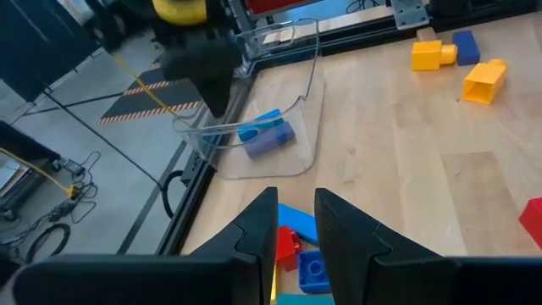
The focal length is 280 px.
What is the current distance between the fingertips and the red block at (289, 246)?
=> 17.0 cm
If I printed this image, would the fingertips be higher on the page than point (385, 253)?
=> yes
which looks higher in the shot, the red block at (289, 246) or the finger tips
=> the finger tips
